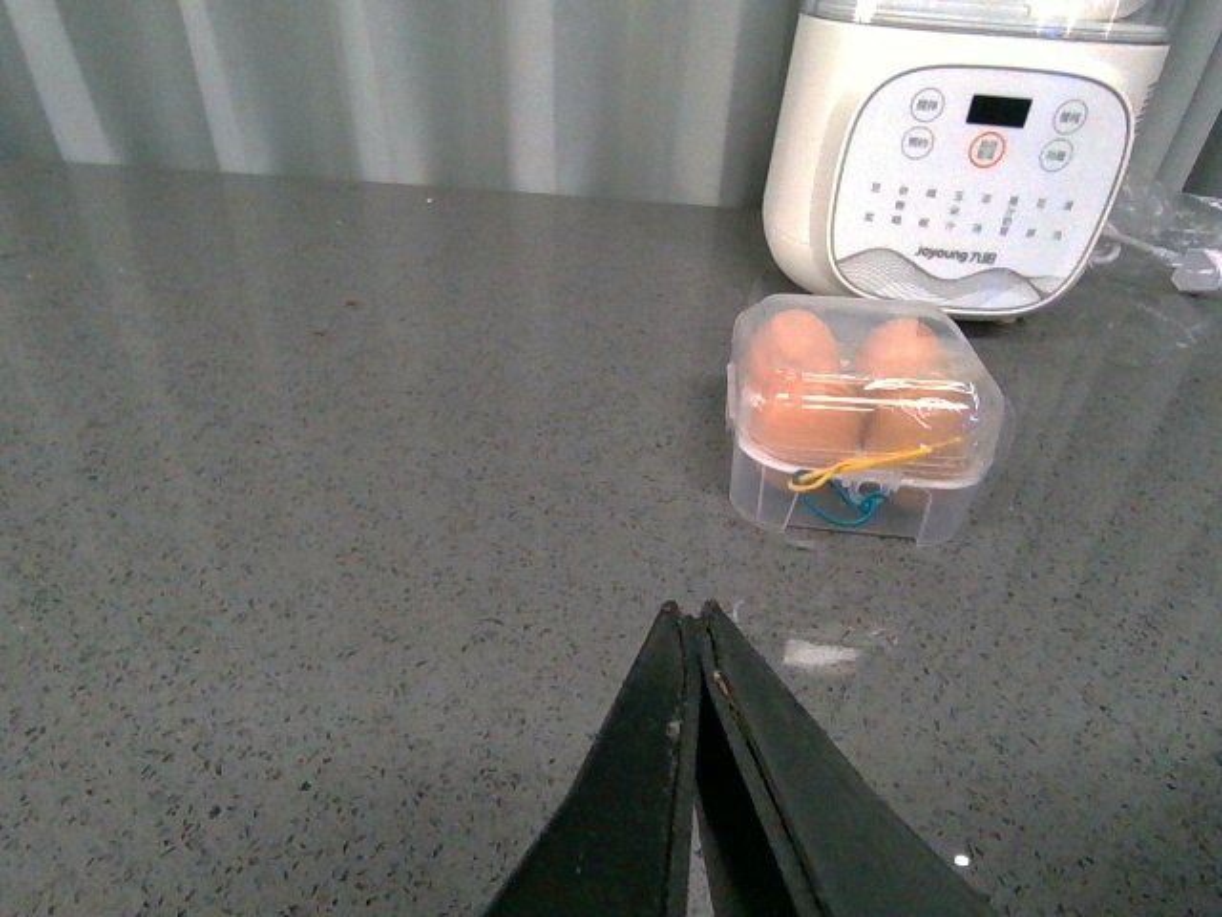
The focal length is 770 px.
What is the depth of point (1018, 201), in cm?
42.5
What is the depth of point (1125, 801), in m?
0.214
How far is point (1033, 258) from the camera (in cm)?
44.1
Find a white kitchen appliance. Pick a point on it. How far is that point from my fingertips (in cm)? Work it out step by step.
Where the fingertips would meet: at (677, 631), depth ≈ 10.2 cm
White kitchen appliance: at (951, 148), depth ≈ 41.4 cm
Ahead = object depth - fingertip depth = 41.4 - 10.2 = 31.2 cm
Right of the fingertips ≈ 17.8 cm
Down from the fingertips ≈ -19.8 cm
Straight-line distance = sqrt(ahead^2 + right^2 + down^2) = sqrt(31.2^2 + 17.8^2 + (-19.8)^2) = 41.0 cm
